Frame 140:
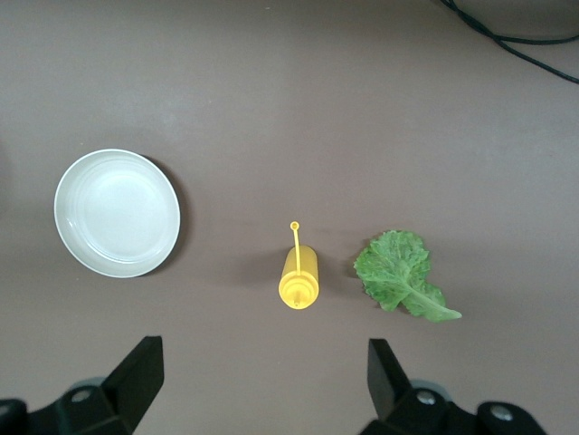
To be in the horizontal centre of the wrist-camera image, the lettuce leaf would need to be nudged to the left.
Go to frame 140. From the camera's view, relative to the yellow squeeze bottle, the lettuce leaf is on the right.
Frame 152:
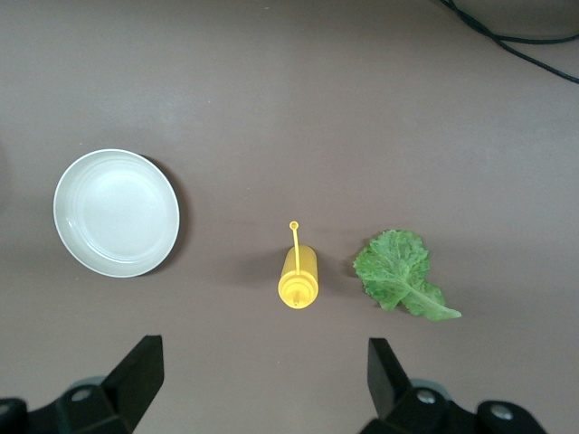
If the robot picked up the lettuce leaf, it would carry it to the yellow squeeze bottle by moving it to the left in the frame.
